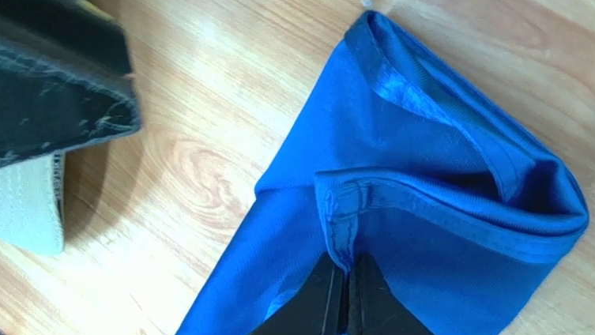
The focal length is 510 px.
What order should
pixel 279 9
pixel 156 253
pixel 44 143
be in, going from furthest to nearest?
pixel 156 253, pixel 279 9, pixel 44 143

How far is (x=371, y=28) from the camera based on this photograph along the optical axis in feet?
0.475

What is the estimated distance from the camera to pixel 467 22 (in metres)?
0.143

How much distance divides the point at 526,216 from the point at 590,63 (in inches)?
1.79

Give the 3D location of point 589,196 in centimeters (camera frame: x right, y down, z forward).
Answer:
(8.3, 0.8, 13.7)

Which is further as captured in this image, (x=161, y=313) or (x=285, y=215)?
(x=161, y=313)

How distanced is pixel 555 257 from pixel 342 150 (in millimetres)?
65

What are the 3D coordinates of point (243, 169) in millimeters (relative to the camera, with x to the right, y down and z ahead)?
(-19, 1, 191)

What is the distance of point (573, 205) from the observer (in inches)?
4.90

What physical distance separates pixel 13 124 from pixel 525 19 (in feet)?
0.410

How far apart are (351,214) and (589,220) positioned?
0.062m

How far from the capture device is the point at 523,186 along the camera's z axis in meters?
0.130

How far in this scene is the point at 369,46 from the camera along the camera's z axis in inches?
5.61

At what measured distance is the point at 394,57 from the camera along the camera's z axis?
140mm

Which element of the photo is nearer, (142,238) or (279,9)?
(279,9)

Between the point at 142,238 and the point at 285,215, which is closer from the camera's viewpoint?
the point at 285,215

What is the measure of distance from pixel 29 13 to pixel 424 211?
9.6cm

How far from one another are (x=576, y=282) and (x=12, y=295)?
0.275 metres

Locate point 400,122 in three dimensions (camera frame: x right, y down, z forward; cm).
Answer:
(2.9, -1.3, 14.1)

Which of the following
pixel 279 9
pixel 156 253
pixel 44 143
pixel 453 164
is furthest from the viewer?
pixel 156 253

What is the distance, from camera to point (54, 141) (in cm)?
11.3

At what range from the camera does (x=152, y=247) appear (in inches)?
8.81

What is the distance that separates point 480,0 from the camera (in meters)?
0.140
